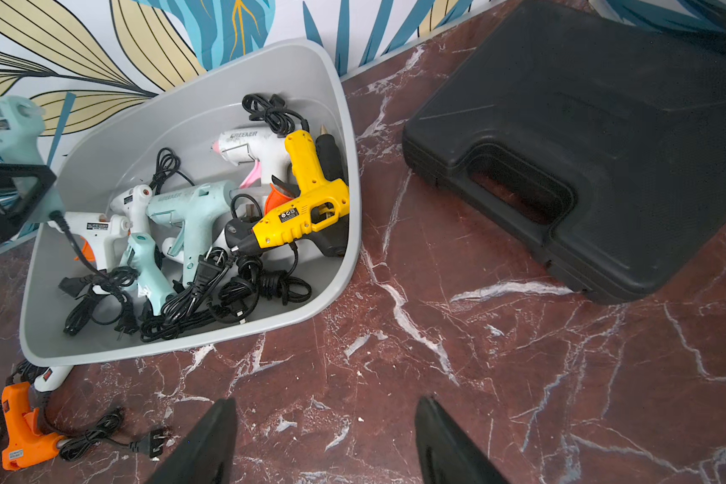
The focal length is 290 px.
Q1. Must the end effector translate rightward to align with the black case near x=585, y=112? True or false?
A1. true

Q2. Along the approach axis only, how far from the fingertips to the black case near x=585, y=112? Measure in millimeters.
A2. 199 millimeters forward.

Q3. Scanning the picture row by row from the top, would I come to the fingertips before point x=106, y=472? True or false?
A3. True.

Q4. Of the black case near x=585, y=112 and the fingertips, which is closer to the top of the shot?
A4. The black case near x=585, y=112.

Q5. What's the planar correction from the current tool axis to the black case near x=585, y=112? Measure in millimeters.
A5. 216 millimeters right, 78 millimeters up.

